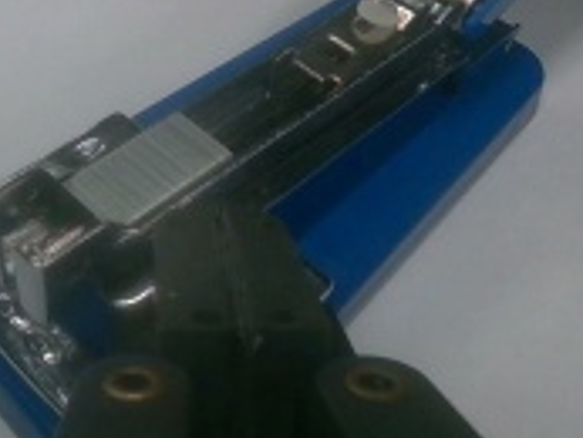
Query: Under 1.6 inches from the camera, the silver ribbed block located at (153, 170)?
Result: no
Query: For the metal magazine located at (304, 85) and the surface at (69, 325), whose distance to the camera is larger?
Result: metal magazine located at (304, 85)
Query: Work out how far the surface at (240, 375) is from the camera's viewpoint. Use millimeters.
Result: 76
